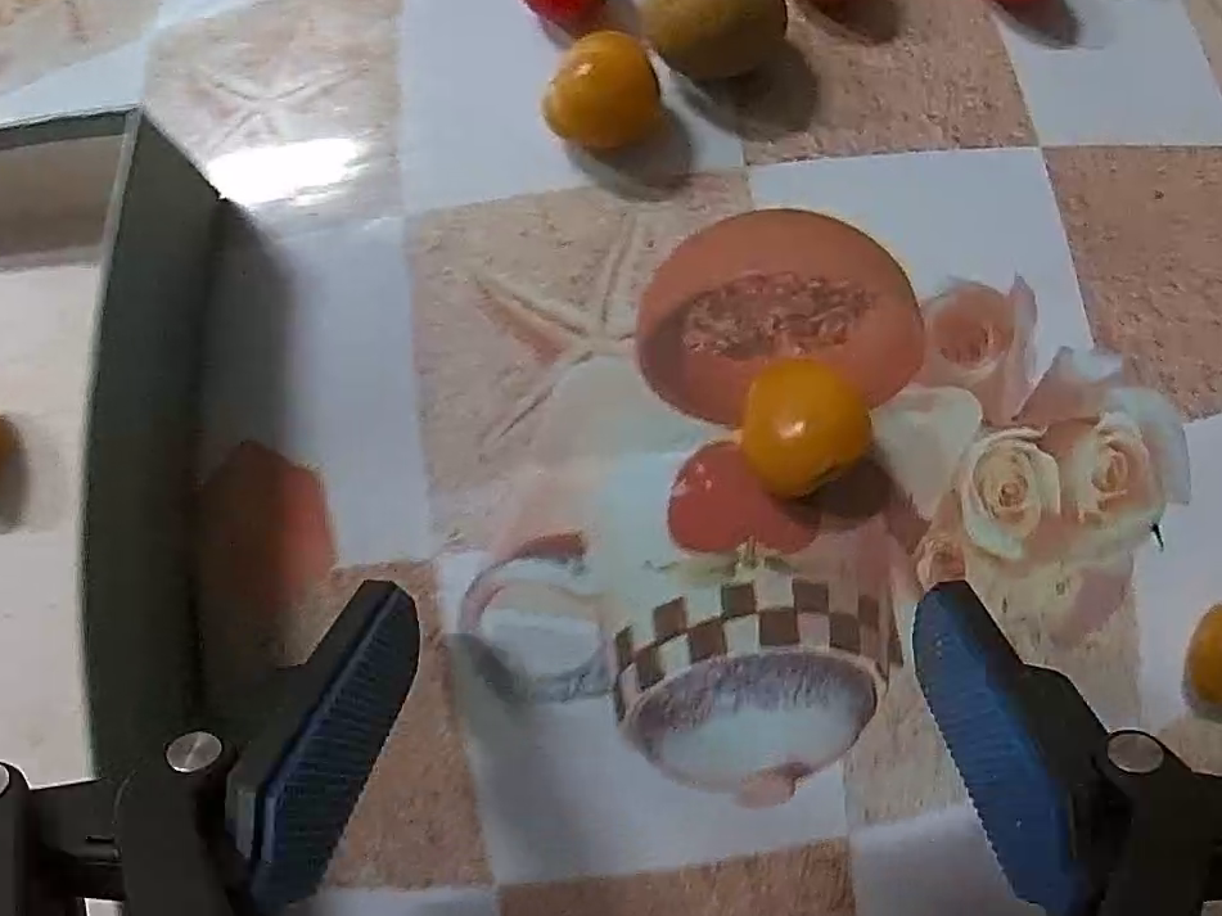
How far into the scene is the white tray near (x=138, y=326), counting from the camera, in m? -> 0.112 metres.
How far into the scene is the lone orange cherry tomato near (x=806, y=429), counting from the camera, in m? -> 0.122 metres.
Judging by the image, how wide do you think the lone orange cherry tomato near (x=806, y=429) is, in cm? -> 2.2 centimetres.
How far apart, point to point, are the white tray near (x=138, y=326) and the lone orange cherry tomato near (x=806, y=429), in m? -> 0.112 metres.
